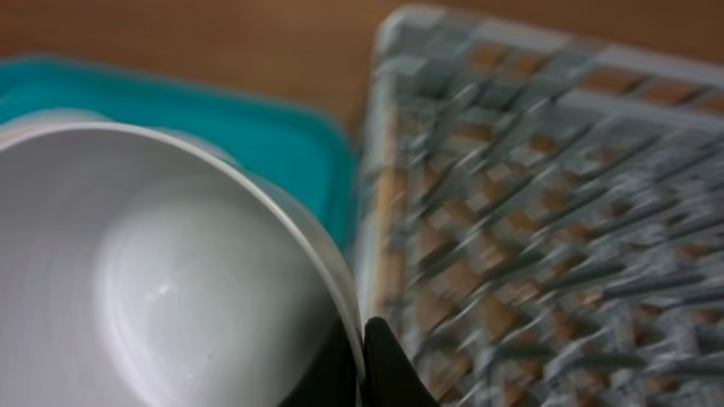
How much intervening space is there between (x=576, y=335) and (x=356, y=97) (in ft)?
0.891

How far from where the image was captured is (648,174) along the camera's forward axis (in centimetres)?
33.6

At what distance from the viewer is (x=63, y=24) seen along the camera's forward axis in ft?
1.123

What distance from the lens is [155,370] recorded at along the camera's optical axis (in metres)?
0.142

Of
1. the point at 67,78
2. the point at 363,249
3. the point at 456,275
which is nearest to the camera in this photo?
the point at 363,249

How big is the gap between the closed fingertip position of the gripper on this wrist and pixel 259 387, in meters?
0.069

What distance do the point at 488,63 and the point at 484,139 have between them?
0.069 m

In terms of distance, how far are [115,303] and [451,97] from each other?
0.294m

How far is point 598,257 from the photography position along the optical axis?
30.2 centimetres

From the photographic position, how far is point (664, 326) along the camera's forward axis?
0.921 ft

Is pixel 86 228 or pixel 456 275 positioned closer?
pixel 86 228

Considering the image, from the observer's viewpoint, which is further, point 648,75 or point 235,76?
point 235,76

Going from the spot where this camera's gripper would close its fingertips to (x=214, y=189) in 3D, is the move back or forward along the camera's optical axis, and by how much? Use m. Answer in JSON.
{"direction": "forward", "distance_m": 0.042}

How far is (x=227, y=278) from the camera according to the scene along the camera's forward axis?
146mm

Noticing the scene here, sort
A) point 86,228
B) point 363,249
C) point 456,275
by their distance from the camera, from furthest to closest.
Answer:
point 456,275
point 363,249
point 86,228

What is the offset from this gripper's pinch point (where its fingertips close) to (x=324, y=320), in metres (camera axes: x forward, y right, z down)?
(0.041, -0.013, 0.009)

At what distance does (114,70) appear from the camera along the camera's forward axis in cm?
32.8

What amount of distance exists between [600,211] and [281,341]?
30.1cm

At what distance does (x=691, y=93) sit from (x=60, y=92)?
52.2 cm

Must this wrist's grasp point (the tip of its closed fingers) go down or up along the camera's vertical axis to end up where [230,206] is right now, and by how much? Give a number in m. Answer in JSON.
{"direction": "up", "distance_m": 0.033}

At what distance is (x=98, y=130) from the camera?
0.350 ft

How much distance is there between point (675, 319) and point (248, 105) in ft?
1.265

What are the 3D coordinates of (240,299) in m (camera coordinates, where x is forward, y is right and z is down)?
(0.146, -0.047, 0.039)

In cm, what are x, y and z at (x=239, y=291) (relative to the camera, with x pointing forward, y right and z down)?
(14.6, -4.8, 3.6)

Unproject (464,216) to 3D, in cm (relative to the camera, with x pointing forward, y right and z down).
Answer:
(30.1, 8.6, 1.2)

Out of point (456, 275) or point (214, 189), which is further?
point (456, 275)

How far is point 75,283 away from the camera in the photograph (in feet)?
0.437
